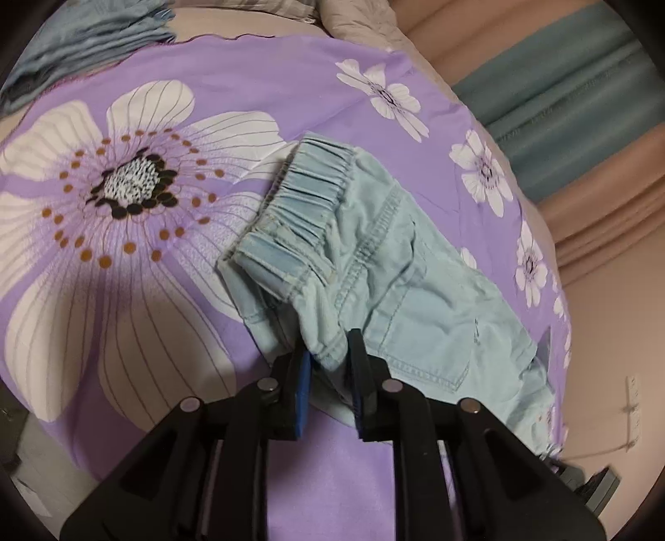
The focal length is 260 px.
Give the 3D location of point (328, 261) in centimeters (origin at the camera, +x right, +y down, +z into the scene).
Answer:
(-0.2, -0.5, 11.9)

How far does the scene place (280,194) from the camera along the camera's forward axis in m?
0.119

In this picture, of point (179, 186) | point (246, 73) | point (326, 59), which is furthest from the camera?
point (326, 59)

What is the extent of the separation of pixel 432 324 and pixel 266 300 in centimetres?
10.9

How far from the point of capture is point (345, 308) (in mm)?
125

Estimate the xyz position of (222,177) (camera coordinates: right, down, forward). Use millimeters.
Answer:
(-65, -56, 132)

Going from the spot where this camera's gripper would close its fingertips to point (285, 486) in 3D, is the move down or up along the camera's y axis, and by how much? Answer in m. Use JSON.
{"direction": "down", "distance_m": 0.068}

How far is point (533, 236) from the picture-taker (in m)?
0.577

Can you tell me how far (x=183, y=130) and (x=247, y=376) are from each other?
0.500 feet

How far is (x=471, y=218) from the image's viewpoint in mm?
410

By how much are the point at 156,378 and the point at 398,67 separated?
695 millimetres

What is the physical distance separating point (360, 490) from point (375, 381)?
0.309ft

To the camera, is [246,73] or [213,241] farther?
[246,73]

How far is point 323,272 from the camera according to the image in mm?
113

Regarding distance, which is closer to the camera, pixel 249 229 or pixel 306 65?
pixel 249 229

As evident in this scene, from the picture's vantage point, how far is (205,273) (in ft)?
0.358

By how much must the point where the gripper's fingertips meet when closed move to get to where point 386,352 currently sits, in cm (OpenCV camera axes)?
(3.0, 1.1, 0.7)

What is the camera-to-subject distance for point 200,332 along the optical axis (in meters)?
0.098

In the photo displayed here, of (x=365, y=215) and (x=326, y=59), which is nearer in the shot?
(x=365, y=215)

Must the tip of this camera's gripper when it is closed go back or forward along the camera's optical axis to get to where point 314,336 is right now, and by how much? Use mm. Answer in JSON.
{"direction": "back", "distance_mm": 31}

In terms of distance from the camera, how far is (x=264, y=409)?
0.067 meters

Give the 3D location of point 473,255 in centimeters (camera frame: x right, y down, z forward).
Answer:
(20.9, -2.5, 34.1)

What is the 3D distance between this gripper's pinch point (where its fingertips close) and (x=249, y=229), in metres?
0.074

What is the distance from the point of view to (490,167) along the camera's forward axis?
543 mm

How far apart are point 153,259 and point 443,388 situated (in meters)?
0.193

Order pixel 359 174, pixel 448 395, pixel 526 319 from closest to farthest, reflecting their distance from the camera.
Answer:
pixel 359 174, pixel 448 395, pixel 526 319

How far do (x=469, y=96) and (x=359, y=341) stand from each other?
1.453 metres
